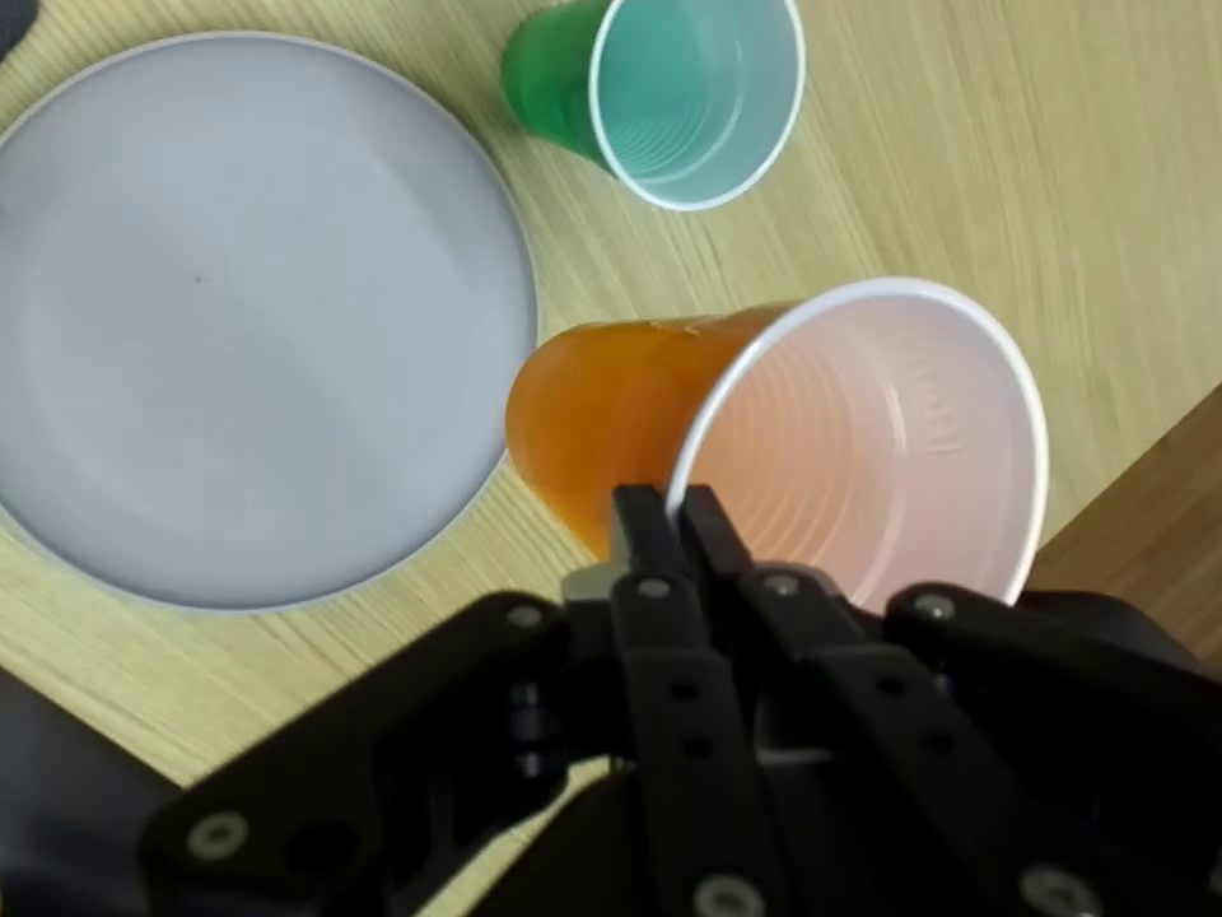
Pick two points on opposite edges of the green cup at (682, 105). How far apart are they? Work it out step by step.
Actual size ~ 12.4 cm
Opposite edges: (509, 105), (798, 105)
Size in pixels = 798 - 509 = 289 px
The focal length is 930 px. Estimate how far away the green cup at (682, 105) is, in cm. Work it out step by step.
Distance from the camera = focal length * actual size / size in pixels = 930 * 12.4 / 289 = 39.9 cm
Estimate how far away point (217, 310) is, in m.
0.412
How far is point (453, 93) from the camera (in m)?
0.417
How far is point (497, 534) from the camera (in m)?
0.516
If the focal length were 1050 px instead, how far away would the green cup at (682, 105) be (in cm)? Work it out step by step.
Distance from the camera = focal length * actual size / size in pixels = 1050 * 12.4 / 289 = 45.1 cm
